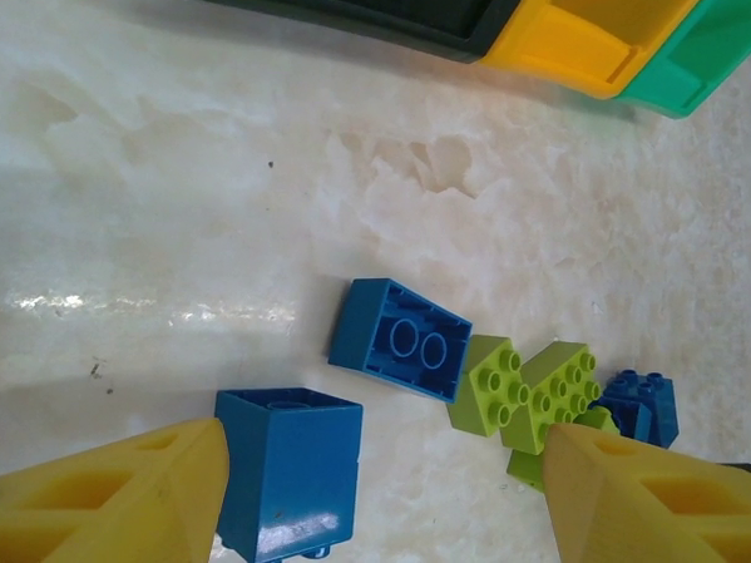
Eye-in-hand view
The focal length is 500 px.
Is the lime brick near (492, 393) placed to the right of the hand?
yes
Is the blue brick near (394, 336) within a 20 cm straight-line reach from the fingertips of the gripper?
yes
